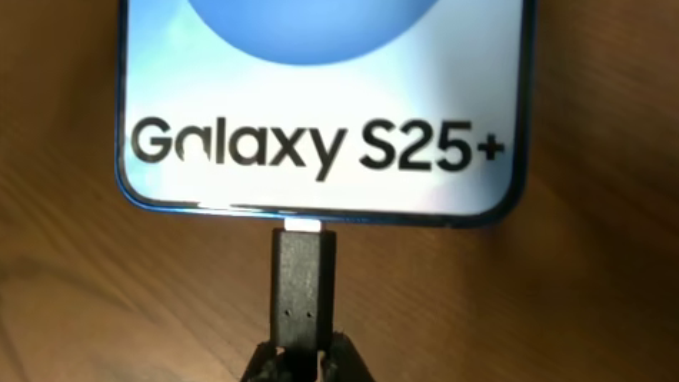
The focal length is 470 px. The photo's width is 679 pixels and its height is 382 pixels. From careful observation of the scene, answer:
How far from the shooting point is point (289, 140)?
0.253ft

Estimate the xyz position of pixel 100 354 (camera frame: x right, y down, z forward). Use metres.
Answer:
(-0.139, 0.094, 0.252)

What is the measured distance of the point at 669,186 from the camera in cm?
27.3

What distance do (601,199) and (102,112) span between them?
312mm

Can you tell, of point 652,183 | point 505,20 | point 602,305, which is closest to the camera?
point 505,20

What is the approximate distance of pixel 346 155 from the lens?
7.7 cm

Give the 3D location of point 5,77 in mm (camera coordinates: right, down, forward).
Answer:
(-242, -82, 314)

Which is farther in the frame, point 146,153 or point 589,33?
point 589,33

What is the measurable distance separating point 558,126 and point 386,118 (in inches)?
9.59

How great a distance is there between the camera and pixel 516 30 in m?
0.076

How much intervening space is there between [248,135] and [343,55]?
20 mm

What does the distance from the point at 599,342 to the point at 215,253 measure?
8.35 inches

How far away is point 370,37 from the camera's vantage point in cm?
7.6

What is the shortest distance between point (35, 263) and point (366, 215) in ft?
0.908

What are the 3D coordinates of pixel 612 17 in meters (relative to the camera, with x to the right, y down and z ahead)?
(0.169, -0.107, 0.311)

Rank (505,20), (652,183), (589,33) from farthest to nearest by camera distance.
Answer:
1. (589,33)
2. (652,183)
3. (505,20)

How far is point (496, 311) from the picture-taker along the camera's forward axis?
0.833 feet

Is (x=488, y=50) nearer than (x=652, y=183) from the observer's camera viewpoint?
Yes

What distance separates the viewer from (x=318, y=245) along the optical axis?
0.267 feet

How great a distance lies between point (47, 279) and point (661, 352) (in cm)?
34.3

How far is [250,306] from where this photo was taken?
0.258 meters

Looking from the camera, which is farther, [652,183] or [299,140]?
[652,183]

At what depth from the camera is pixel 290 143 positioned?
7.7 centimetres
